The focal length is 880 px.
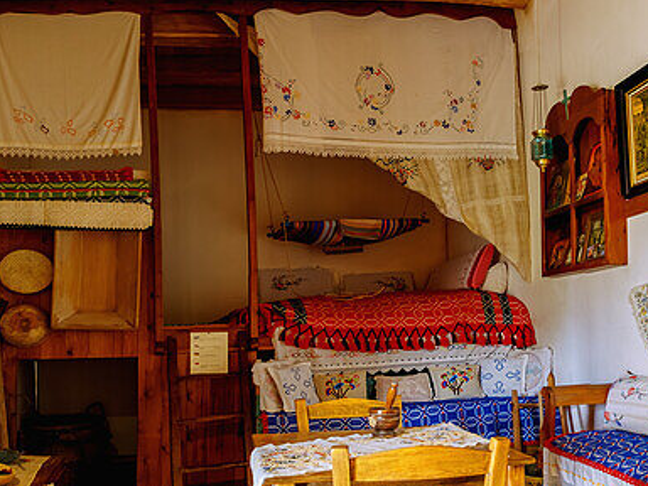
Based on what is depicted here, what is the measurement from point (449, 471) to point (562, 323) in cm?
418

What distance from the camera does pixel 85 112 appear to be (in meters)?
6.86

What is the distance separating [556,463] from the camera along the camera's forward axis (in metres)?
4.67

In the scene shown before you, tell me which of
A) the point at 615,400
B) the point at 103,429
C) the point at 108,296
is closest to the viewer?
the point at 615,400

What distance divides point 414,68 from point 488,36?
70 centimetres

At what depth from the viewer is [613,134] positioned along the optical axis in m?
5.39

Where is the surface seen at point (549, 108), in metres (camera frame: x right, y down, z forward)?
(1.73, -1.03, 6.54)

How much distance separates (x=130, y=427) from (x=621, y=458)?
576 cm

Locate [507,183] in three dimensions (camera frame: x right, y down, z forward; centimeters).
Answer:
(148, -48, 688)

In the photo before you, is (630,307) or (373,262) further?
(373,262)

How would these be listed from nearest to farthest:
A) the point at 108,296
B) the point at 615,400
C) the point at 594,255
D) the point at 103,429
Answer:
the point at 615,400 → the point at 594,255 → the point at 108,296 → the point at 103,429

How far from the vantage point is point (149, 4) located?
706 cm

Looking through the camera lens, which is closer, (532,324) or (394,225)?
(532,324)

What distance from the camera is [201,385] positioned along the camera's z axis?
6.36 metres

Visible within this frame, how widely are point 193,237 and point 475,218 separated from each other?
3.26 m

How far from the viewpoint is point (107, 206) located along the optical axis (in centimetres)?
645

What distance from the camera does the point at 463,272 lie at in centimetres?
766

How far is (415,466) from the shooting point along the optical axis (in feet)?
7.65

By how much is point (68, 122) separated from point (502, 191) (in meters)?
3.23

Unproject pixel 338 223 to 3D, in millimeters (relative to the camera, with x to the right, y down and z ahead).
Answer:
(180, -179, 8432)

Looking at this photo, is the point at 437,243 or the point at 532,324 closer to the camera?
the point at 532,324

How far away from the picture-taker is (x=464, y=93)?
690cm

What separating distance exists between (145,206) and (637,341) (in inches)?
138
